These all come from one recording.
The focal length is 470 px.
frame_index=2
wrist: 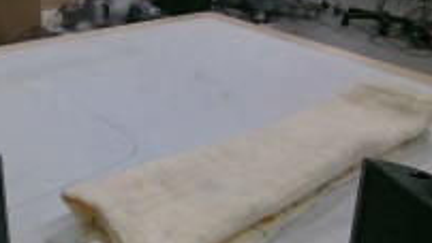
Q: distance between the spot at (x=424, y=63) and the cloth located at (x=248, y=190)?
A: ~3153 millimeters
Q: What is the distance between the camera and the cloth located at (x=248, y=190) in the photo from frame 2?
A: 252 millimeters or so.
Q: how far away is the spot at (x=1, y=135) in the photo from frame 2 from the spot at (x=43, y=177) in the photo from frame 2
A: They're about 62 millimeters apart.
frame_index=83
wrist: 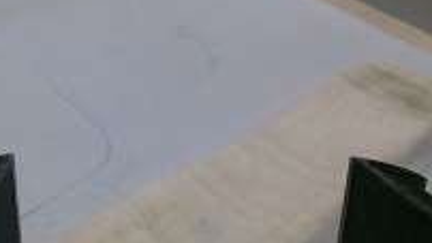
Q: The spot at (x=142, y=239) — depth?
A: Roughly 195 millimeters from the viewpoint.
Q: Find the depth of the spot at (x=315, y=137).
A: About 285 millimeters.
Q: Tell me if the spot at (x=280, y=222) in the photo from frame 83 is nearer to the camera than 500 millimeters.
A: yes
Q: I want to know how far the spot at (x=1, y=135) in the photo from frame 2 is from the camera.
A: The spot at (x=1, y=135) in the photo from frame 2 sits about 302 millimeters away.
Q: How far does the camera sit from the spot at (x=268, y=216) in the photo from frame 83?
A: 222 millimeters or so.
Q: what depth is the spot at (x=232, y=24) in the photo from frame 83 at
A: About 418 millimeters from the camera.
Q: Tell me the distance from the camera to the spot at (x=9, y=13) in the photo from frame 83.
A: Depth: 334 millimeters.
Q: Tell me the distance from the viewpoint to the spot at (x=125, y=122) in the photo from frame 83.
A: The depth is 277 millimeters.
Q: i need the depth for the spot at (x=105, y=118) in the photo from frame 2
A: It's about 350 millimeters away.
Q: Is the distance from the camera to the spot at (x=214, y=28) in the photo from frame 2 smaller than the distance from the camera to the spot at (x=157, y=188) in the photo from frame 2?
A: no
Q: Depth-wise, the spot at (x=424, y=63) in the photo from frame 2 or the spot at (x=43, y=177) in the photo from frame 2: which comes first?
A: The spot at (x=43, y=177) in the photo from frame 2 is closest.
